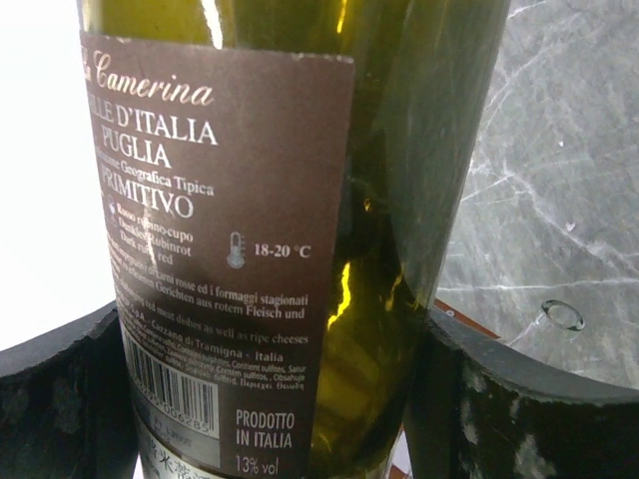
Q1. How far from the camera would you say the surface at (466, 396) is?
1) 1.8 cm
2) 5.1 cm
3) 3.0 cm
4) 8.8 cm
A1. 4) 8.8 cm

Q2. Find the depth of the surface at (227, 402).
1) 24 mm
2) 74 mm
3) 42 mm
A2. 2) 74 mm

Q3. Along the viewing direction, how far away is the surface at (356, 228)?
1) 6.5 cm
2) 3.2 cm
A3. 1) 6.5 cm

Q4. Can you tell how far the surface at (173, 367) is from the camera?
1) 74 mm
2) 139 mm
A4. 1) 74 mm

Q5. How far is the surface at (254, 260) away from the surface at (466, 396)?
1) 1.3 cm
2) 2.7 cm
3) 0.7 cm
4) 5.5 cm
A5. 4) 5.5 cm

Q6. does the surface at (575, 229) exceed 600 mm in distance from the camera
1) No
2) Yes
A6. 1) No

